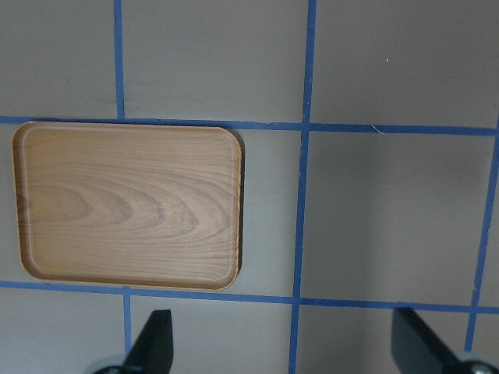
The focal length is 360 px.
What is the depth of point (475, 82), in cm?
44.0
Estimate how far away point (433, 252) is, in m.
0.479
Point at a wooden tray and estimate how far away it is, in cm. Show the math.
Pixel: (127, 204)
Edges: (17, 202), (239, 209)
Size in the image = sqrt((239 - 17)**2 + (209 - 202)**2) = 222 px
True size ~ 31.1 cm
Depth = focal length * true size / size in the image = 360 * 31.1 / 222 = 50.4 cm
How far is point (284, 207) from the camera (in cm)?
48.0
